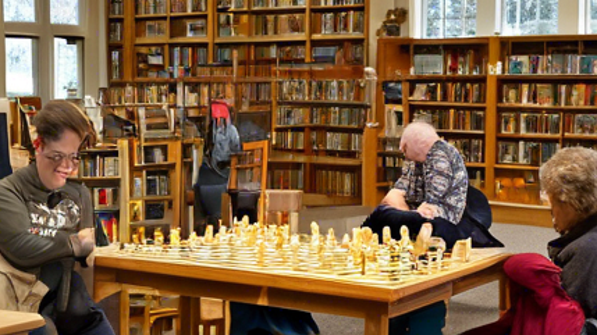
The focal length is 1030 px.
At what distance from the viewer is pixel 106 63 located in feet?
53.2

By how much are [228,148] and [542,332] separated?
16.9 feet

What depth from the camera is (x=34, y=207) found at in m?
3.78

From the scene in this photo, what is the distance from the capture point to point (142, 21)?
1592 centimetres

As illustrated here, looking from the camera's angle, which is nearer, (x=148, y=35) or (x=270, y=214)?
(x=270, y=214)

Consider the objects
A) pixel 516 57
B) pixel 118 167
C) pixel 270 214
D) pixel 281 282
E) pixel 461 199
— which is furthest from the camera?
pixel 516 57

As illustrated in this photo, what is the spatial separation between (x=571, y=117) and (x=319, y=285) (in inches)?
368

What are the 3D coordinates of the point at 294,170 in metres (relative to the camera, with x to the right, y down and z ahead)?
(-0.07, 0.04, 14.66)

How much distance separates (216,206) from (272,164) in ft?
19.3

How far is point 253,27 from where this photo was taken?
14.9 meters

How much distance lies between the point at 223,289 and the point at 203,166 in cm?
452

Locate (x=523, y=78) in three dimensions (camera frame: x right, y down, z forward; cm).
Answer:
(266, -106, 1283)

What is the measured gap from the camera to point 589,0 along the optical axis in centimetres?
1302

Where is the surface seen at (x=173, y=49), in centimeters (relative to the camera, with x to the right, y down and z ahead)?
(-189, -179, 1554)

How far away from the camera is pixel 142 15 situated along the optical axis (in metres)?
15.8

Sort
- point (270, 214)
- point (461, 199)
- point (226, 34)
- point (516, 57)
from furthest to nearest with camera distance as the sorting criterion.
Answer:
1. point (226, 34)
2. point (516, 57)
3. point (461, 199)
4. point (270, 214)

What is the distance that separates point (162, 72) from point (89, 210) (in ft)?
38.9

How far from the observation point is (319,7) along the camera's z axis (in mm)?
14346

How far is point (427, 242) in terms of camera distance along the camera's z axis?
441 centimetres

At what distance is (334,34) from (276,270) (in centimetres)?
1052

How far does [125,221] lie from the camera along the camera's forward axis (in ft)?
22.9

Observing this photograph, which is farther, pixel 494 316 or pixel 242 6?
pixel 242 6

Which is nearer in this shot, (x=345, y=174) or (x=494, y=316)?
(x=494, y=316)
